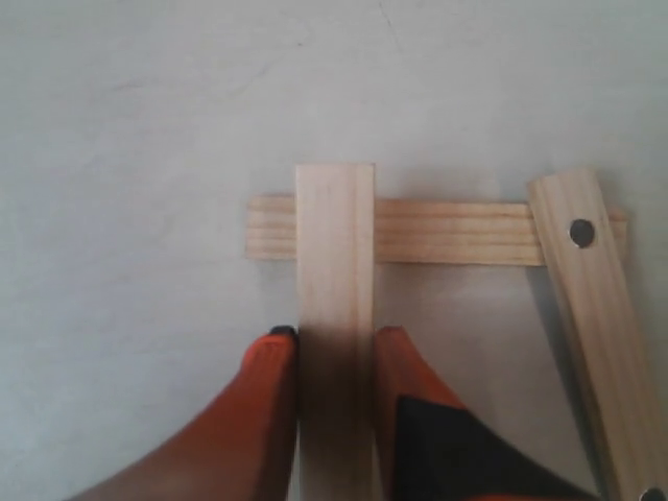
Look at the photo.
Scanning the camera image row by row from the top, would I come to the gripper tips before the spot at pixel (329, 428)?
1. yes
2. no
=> 1.
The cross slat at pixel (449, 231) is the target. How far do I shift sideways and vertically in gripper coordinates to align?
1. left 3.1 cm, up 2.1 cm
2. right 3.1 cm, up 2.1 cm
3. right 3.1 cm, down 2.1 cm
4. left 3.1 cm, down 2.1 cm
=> 2.
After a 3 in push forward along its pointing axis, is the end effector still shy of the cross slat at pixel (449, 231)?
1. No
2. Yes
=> 1.
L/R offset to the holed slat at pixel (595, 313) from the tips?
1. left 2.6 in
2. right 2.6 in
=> 2.
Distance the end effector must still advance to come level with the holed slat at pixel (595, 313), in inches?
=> 0.6 in
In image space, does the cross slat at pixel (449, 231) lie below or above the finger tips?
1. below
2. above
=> 2.
